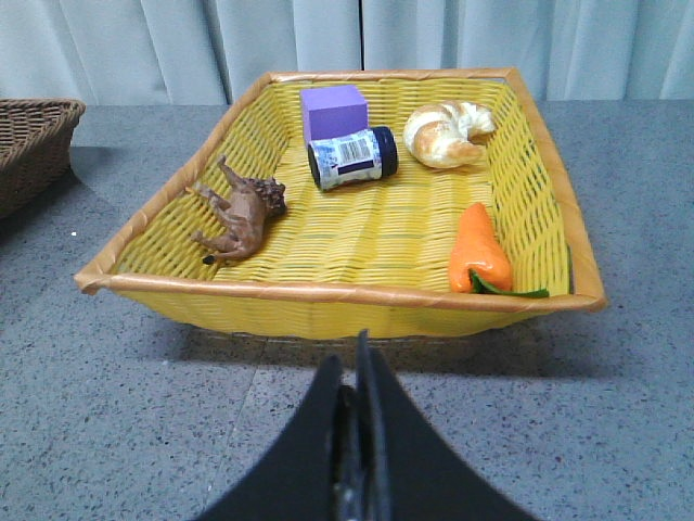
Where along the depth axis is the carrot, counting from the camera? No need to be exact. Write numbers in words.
fourteen inches
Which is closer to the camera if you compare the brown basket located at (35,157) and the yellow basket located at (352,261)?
the yellow basket
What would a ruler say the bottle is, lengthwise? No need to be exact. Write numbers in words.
three inches
